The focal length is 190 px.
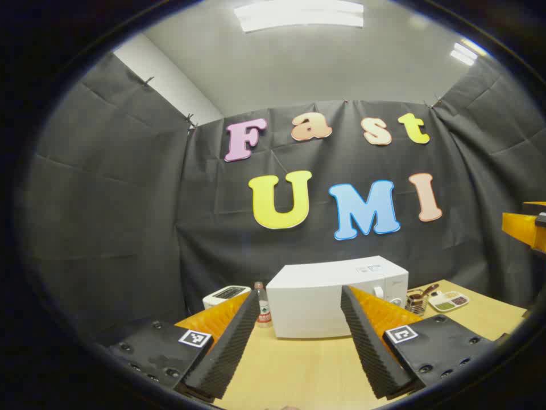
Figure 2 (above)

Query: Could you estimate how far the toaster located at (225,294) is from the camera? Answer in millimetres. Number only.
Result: 648
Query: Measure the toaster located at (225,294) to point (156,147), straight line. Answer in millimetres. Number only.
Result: 1040
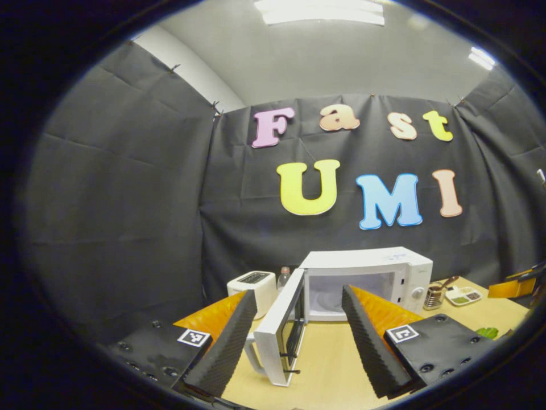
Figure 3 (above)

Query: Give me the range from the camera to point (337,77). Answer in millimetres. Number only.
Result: 1785
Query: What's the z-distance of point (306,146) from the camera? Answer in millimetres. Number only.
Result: 1017
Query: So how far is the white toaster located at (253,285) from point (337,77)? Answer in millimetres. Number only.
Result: 2746
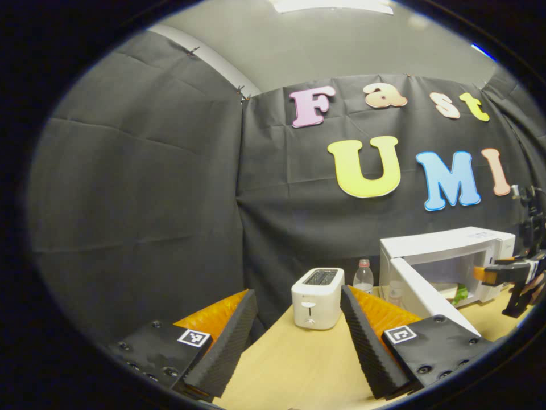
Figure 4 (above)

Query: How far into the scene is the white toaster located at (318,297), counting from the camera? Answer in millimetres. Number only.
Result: 427
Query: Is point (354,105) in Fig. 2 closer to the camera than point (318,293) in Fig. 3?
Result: no
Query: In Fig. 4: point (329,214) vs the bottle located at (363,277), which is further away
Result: point (329,214)
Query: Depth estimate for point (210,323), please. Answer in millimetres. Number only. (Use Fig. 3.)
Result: 88
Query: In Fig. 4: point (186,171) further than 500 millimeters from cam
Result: yes
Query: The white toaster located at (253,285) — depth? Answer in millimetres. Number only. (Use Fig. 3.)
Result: 624
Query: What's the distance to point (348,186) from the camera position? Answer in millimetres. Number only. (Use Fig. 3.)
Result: 893
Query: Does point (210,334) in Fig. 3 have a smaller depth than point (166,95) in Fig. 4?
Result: yes
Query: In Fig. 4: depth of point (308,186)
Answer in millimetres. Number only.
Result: 833
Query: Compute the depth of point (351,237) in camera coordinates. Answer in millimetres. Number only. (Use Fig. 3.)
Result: 838
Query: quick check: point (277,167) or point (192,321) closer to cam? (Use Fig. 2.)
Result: point (192,321)
